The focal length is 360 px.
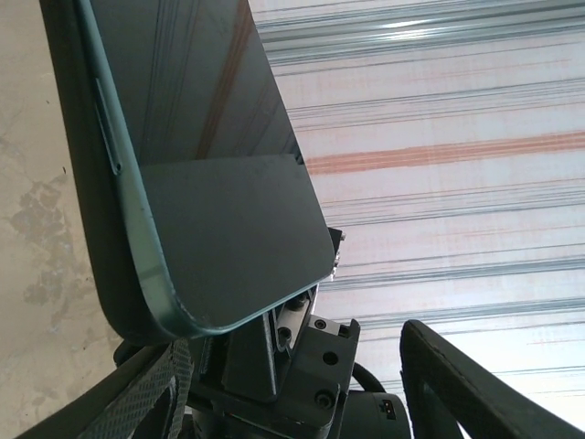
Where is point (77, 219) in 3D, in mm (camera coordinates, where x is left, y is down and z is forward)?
(295, 3, 492)

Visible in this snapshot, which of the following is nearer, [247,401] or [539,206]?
[247,401]

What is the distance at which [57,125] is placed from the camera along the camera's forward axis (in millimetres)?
467

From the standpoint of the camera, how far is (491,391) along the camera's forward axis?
64mm

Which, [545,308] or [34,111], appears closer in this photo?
[34,111]

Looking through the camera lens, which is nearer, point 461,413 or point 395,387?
point 461,413

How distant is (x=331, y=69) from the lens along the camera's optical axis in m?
0.708

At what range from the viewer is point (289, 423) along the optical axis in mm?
129

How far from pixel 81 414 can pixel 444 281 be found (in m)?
0.679

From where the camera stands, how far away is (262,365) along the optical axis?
0.126m

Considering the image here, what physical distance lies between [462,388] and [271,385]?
0.077 meters

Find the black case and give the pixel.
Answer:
(95, 201)

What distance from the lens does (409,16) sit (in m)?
0.672

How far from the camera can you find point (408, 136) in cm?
68.6

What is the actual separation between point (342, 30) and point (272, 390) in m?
0.713

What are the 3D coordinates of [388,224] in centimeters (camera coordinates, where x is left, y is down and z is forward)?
(-18.8, 1.4, 66.8)

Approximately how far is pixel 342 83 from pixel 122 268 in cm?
70.0

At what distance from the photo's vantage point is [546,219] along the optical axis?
65.5cm
